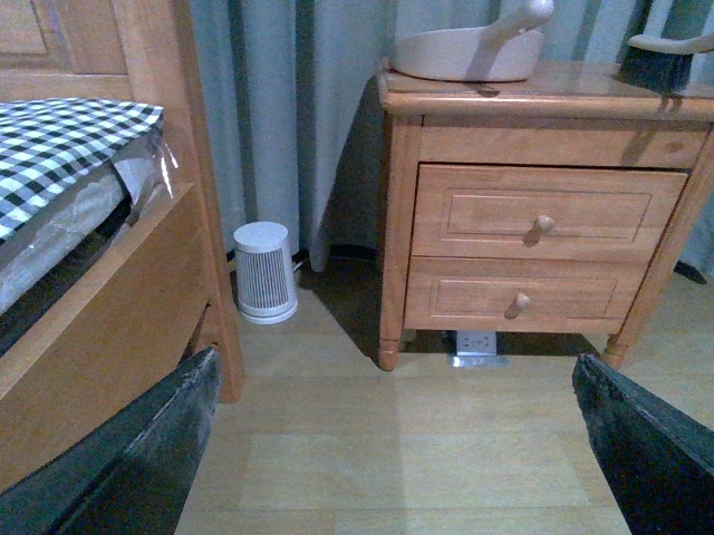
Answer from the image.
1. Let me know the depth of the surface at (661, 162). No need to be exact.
It's roughly 64 cm from the lens.
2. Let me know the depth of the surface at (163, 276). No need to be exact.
It's roughly 46 cm from the lens.
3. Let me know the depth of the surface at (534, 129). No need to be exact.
It's roughly 62 cm from the lens.
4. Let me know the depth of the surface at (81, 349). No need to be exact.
It's roughly 32 cm from the lens.
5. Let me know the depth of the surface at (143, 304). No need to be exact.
It's roughly 42 cm from the lens.
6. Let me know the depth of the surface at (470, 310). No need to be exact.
It's roughly 80 cm from the lens.
